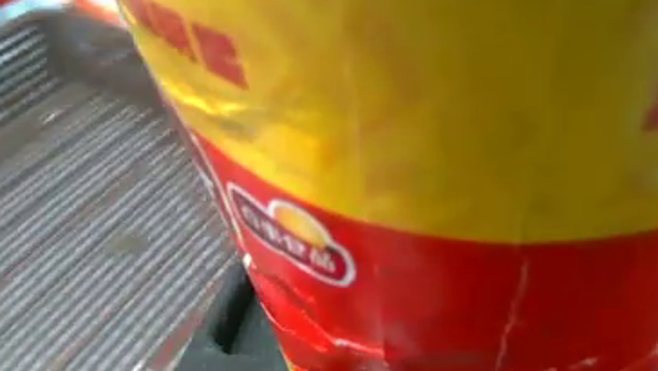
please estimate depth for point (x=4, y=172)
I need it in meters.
The depth is 0.563 meters.
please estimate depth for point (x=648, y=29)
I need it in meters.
The depth is 0.034 meters.
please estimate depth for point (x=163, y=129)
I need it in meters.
The depth is 0.577 meters.
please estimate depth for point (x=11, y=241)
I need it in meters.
The depth is 0.516 meters.
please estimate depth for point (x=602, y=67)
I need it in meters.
The depth is 0.035 meters.
